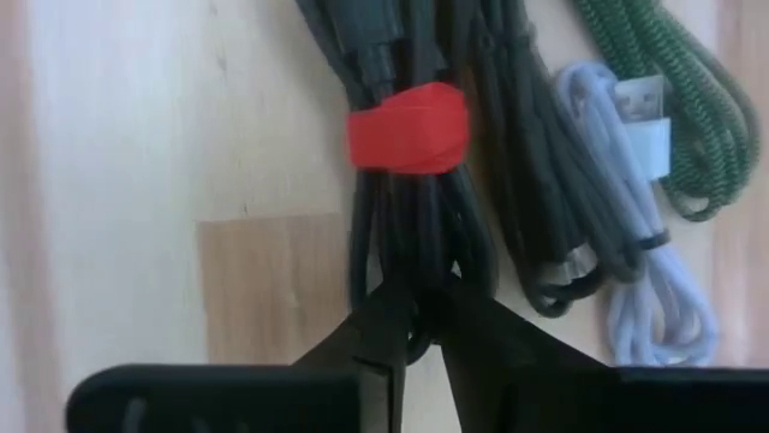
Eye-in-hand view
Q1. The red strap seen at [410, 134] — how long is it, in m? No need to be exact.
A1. 0.03 m

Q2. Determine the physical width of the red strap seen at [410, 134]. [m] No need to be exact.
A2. 0.02 m

